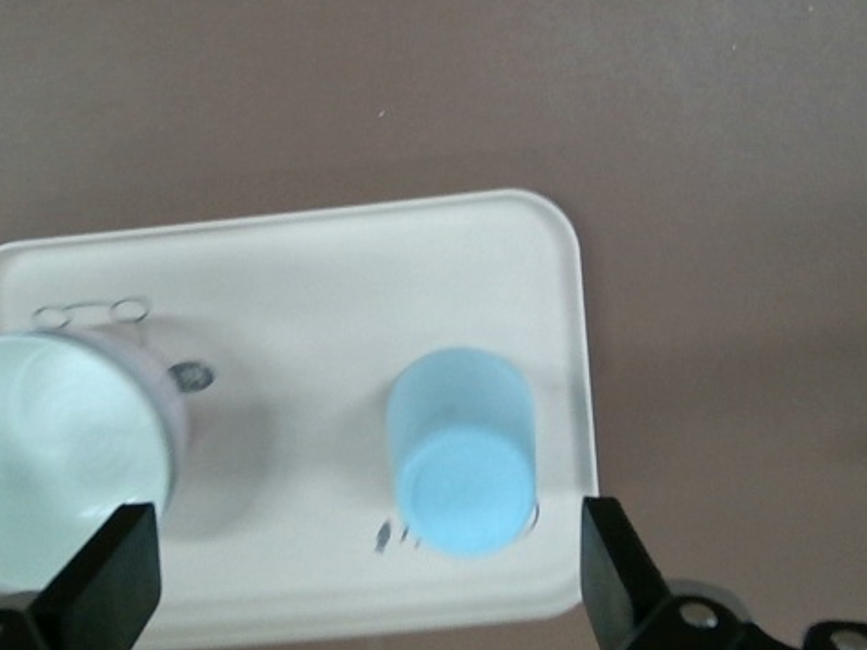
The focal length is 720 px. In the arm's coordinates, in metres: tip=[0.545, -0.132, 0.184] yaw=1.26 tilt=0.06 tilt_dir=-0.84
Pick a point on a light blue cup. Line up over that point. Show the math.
Light blue cup: pixel (459, 406)
Going straight down, the gripper lands at: (408, 315)
Error right in the picture ≈ 0.023 m
Error up in the picture ≈ -0.024 m
Picture right, in the arm's axes = (cos(yaw), sin(yaw)) = (cos(1.26), sin(1.26)) = (0.306, 0.952)
Picture up, in the arm's axes = (-sin(yaw), cos(yaw)) = (-0.952, 0.306)
Move = error right × picture right + error up × picture up = 0.023 × (0.306, 0.952) + (-0.024) × (-0.952, 0.306) = (0.030, 0.015) m
Target = tip + move = (0.545, -0.132) + (0.030, 0.015) = (0.575, -0.117) m
Length of the move = √(0.030² + 0.015²) = 0.034 m
Already lined up (within 0.02 m)? 0.034 ≥ 0.02, so no
